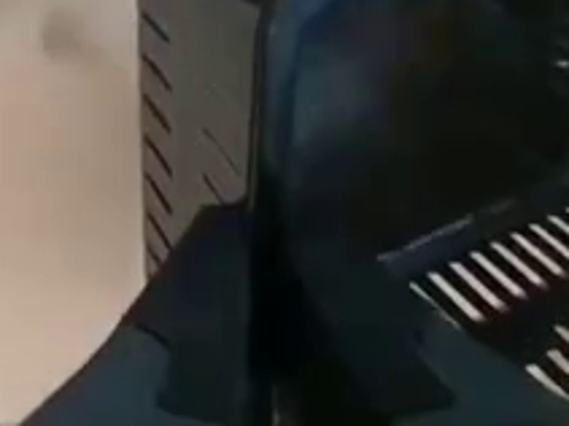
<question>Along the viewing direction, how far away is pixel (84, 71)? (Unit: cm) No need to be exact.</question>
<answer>About 25 cm</answer>
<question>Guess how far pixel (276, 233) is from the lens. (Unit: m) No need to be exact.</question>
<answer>About 0.10 m</answer>
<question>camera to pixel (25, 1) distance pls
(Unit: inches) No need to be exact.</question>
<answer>About 10 in</answer>
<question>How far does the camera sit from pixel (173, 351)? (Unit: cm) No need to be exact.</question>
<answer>About 7 cm</answer>
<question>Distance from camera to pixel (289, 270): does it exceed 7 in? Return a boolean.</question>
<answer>False</answer>
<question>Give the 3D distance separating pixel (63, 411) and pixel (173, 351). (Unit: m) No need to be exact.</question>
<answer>About 0.01 m</answer>
